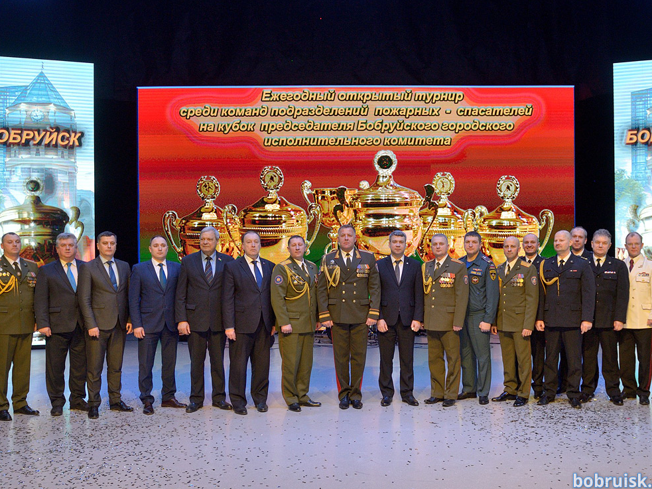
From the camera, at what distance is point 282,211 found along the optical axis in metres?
8.01

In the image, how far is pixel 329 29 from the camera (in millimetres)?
7956

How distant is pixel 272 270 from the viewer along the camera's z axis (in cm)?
481

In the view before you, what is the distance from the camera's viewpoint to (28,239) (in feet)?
25.3

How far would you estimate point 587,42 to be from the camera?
7.92 metres

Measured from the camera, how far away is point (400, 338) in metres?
4.83

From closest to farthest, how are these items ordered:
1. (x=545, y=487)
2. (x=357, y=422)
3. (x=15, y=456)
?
(x=545, y=487) < (x=15, y=456) < (x=357, y=422)

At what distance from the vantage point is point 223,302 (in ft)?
15.3

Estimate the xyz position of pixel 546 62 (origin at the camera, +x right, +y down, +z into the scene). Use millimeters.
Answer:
(3022, -2495, 7976)

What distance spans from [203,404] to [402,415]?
1654 millimetres

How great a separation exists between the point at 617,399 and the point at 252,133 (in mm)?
5488

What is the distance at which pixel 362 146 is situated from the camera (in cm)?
801

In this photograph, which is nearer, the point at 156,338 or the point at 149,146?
the point at 156,338

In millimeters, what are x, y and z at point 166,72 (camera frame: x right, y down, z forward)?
(-2178, -2351, 8042)

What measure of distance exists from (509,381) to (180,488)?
2954mm

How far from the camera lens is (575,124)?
26.4ft

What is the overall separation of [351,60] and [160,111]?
8.88 feet

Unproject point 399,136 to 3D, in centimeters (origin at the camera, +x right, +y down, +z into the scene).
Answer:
(101, -147, 797)

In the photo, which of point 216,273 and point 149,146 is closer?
point 216,273

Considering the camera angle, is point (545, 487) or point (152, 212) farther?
point (152, 212)

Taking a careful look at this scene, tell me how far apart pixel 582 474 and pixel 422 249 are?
4906mm

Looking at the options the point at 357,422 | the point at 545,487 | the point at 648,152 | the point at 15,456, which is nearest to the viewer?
the point at 545,487

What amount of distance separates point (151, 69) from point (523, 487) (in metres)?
7.07
